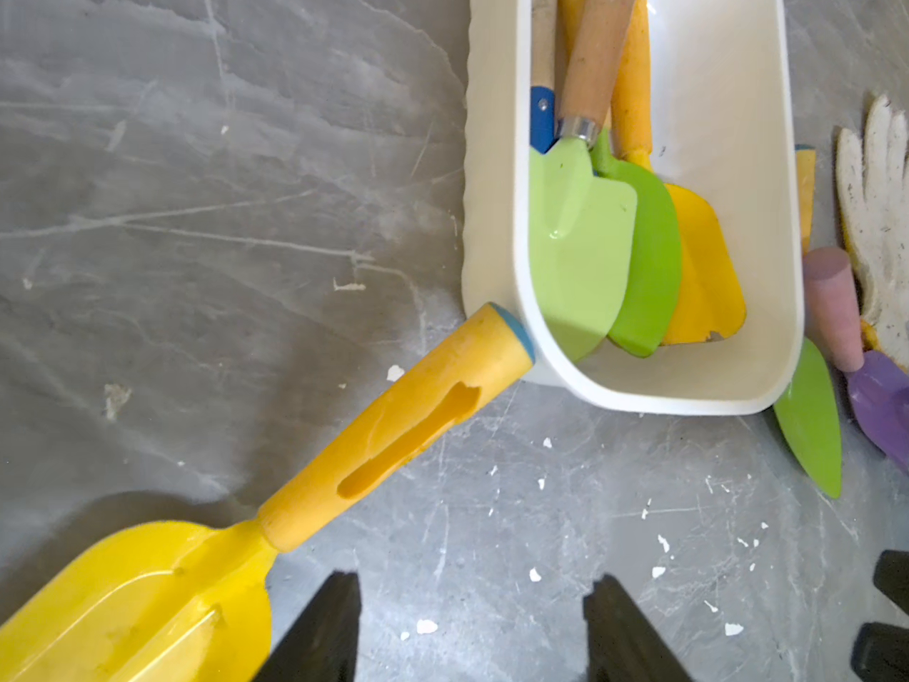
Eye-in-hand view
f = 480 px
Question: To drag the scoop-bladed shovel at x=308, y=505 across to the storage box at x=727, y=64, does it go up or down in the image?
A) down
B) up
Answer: B

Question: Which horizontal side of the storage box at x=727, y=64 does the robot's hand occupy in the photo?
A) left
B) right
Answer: A

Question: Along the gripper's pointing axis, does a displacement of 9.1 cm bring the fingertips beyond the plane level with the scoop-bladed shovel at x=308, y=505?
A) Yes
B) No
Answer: A

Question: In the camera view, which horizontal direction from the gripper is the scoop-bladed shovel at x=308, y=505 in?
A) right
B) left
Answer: B

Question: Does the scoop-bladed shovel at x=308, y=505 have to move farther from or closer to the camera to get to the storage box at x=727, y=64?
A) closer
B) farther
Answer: B

